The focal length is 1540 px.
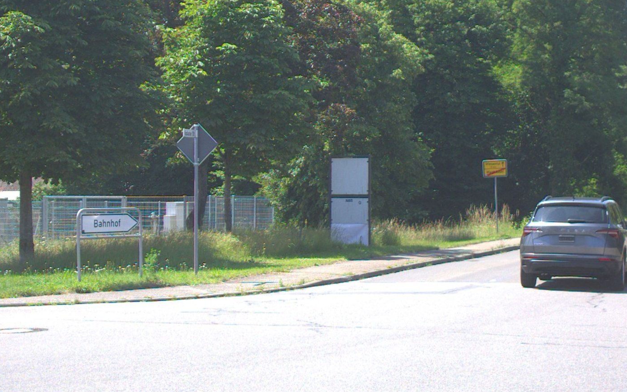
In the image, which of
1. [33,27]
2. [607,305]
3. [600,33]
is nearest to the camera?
[607,305]

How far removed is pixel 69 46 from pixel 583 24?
50244mm

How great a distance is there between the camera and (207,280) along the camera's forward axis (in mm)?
27564

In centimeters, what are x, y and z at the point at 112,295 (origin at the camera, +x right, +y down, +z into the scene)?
(-319, 156, 2433)

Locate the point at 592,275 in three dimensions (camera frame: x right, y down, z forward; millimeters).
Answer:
(4726, 1338, 26141)

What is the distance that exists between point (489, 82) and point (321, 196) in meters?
23.4

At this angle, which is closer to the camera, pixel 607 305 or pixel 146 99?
pixel 607 305

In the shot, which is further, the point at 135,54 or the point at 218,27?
the point at 218,27

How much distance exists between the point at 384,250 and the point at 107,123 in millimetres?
8063

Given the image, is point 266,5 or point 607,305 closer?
point 607,305

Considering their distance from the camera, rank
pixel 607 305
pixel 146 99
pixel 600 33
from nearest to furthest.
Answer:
pixel 607 305 < pixel 146 99 < pixel 600 33

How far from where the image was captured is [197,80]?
3754 cm

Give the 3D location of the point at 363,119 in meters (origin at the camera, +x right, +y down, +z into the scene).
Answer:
(1.54, -2.35, 47.82)

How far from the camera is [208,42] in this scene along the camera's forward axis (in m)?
38.0

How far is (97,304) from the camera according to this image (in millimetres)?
22194

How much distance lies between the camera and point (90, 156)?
33751 millimetres

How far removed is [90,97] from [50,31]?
3763mm

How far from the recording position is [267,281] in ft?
92.2

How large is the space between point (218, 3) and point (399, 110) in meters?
18.2

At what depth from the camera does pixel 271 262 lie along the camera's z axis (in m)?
33.1

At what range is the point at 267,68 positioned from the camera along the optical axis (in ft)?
128

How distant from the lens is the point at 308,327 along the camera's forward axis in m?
17.5

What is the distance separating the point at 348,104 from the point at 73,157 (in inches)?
665
